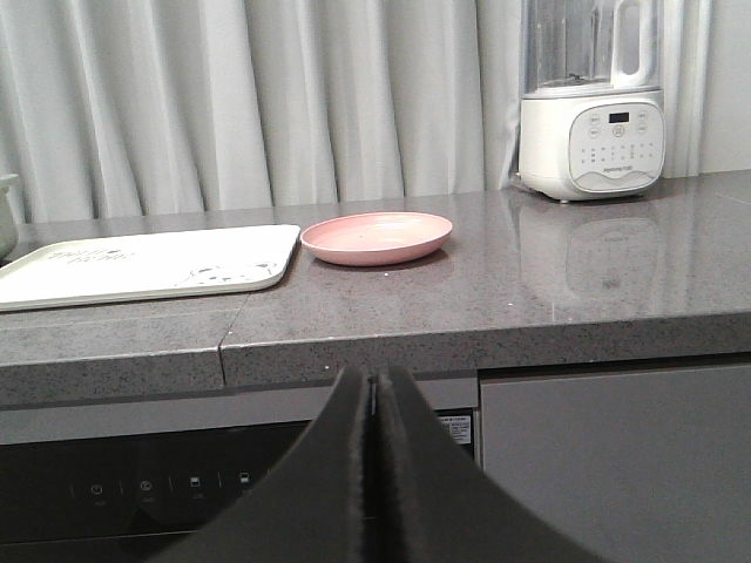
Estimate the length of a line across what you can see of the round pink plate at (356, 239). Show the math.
True size ≈ 19.1 cm
Edge pixels: (300, 239), (445, 239)
Apparent size = 445 - 300 = 145 px
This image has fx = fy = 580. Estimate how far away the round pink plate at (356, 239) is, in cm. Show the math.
Distance from the camera = focal length · true size / apparent size = 580 · 19.1 / 145 = 76.4 cm
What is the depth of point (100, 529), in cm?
58.6
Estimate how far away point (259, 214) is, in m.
1.070
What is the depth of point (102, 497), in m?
0.575
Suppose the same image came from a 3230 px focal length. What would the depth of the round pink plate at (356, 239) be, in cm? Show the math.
Distance from the camera = focal length · true size / apparent size = 3230 · 19.1 / 145 = 425.5 cm
